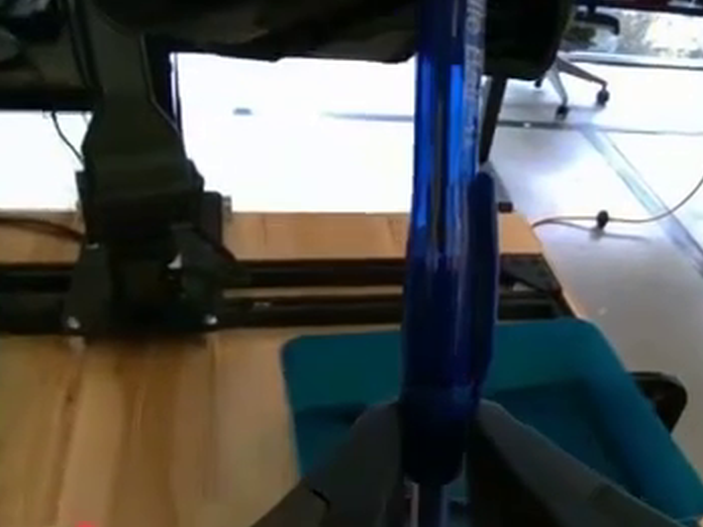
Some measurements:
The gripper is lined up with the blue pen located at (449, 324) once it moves 0.000m to the right and 0.020m up.
